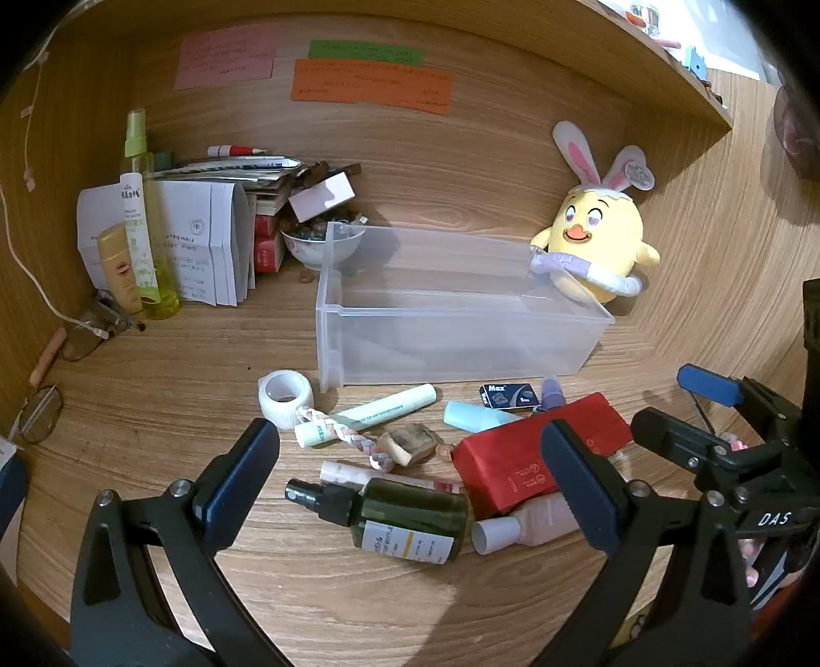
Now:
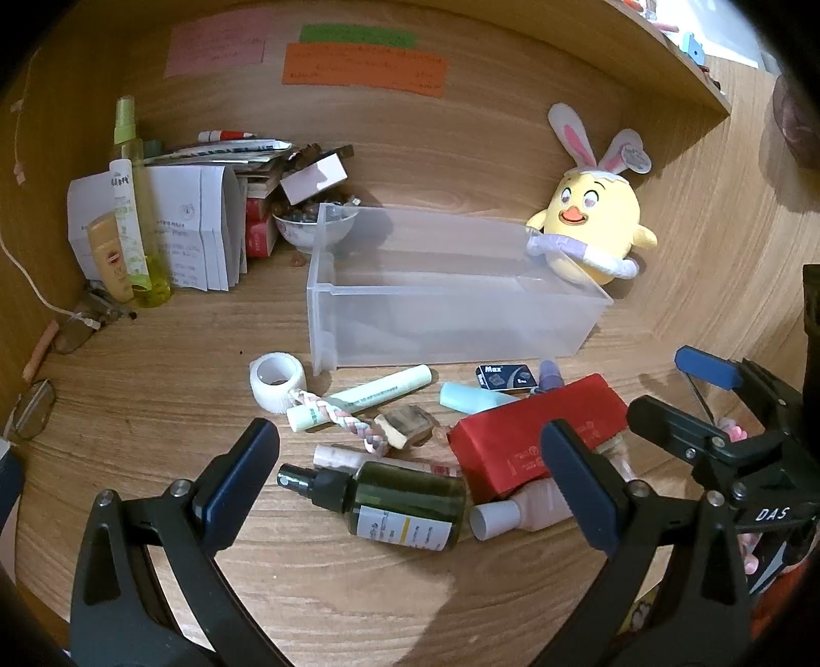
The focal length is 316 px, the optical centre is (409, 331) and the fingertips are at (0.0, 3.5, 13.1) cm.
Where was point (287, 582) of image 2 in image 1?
[292, 591]
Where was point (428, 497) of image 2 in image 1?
[431, 512]
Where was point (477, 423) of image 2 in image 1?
[480, 441]
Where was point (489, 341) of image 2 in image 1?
[492, 359]
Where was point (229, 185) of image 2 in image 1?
[239, 203]
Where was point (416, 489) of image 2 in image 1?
[420, 504]
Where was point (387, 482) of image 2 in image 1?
[392, 498]
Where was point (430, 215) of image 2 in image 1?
[436, 233]
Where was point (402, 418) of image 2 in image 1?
[406, 436]
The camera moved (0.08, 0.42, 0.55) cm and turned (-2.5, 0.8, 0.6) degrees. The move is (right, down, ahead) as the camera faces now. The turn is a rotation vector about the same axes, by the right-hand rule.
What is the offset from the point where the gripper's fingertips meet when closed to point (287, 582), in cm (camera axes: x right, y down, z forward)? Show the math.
Same point in image 1: (292, 591)
Lens distortion: too large to triangulate
Depth ≈ 11.5 cm
Right of the camera ≈ -6.3 cm
Down from the camera ≈ 12.9 cm
From the fingertips = (right, down, depth) − fingertips = (-6.3, 12.9, 11.5) − (0.0, 3.5, 13.1) = (-6.3, 9.4, -1.6) cm
Between the fingers? no
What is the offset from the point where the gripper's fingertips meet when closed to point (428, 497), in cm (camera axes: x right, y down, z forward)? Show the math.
Same point in image 1: (431, 512)
Lens distortion: too large to triangulate
Depth ≈ 13.2 cm
Right of the camera ≈ 0.9 cm
Down from the camera ≈ 7.7 cm
From the fingertips = (right, down, depth) − fingertips = (0.9, 7.7, 13.2) − (0.0, 3.5, 13.1) = (0.9, 4.2, 0.1) cm
Between the fingers? no
